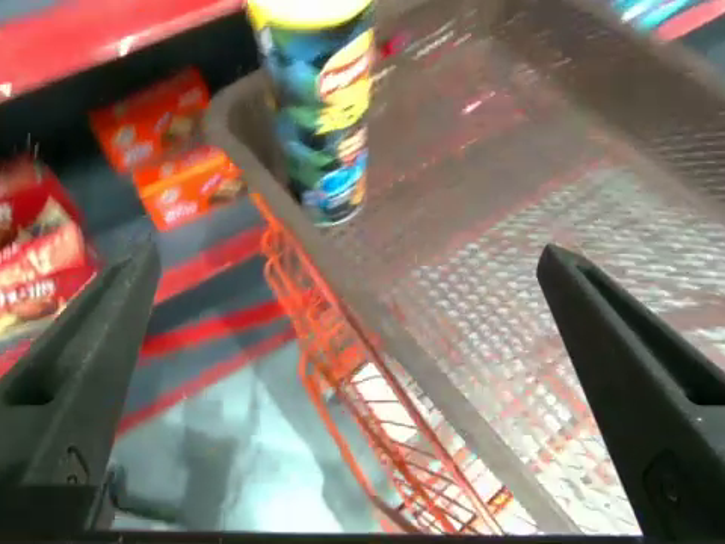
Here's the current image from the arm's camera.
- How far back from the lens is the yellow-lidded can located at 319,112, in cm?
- approximately 26.5 cm
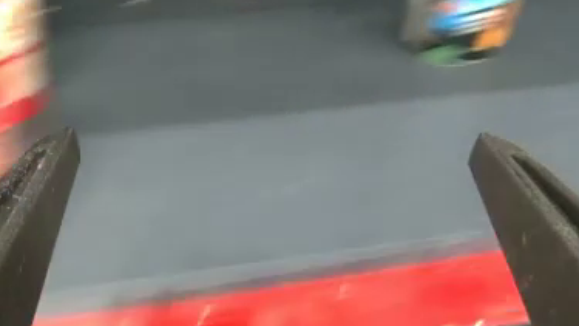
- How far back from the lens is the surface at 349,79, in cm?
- approximately 36.7 cm
